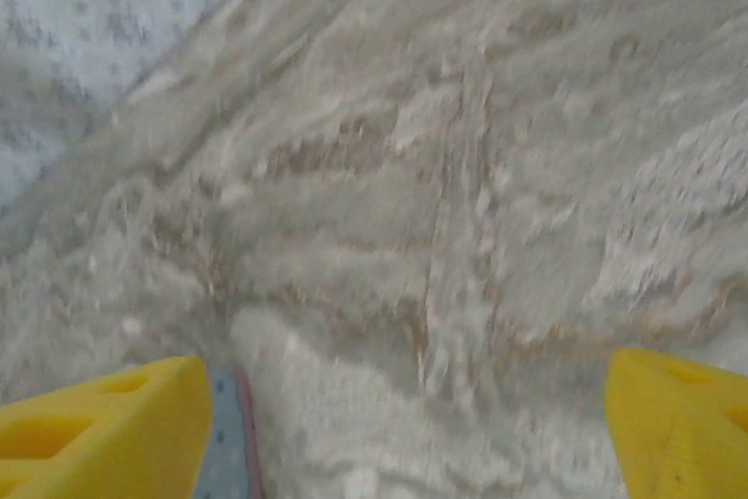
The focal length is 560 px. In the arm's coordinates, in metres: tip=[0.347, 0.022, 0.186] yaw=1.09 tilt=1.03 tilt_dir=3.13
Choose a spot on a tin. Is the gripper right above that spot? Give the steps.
Tin: at (222, 447)
Going straight down, the gripper lands at: (665, 394)
Error right in the picture ≈ -0.245 m
Error up in the picture ≈ -0.024 m
Picture right, in the arm's axes = (cos(yaw), sin(yaw)) = (cos(1.09), sin(1.09)) = (0.462, 0.887)
Picture up, in the arm's axes = (-sin(yaw), cos(yaw)) = (-0.887, 0.462)
Move = error right × picture right + error up × picture up = -0.245 × (0.462, 0.887) + (-0.024) × (-0.887, 0.462) = (-0.092, -0.228) m
Target = tip + move = (0.347, 0.022) + (-0.092, -0.228) = (0.255, -0.206) m
Distance to move = √((-0.092)² + (-0.228)²) = 0.246 m
Lined up (within 0.02 m)? 0.246 ≥ 0.02, so no
